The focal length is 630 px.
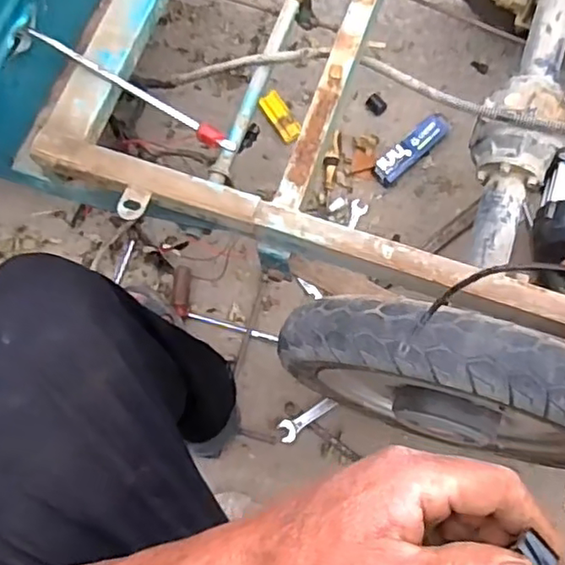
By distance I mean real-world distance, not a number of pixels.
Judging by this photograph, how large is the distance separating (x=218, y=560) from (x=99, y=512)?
0.189 metres

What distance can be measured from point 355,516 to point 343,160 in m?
0.900

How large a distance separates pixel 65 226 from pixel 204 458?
18.21 inches

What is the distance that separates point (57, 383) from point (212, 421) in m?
0.454

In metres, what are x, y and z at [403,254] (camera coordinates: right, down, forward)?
(0.134, -0.029, 0.674)

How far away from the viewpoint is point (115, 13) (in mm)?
812

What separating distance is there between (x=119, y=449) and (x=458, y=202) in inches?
30.67

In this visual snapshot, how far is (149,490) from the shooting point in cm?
44.4

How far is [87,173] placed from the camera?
0.742 metres

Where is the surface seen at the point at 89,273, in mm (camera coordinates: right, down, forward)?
(-152, -6, 524)

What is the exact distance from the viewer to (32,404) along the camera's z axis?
1.478ft

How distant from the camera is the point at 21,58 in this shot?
780 mm

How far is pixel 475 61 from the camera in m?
1.141

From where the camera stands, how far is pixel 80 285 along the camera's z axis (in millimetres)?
499

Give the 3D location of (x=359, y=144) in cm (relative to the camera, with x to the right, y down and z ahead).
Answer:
(13.9, -23.6, 109.7)

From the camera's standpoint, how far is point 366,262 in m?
0.682

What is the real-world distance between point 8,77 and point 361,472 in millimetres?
683

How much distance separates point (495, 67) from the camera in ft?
3.722
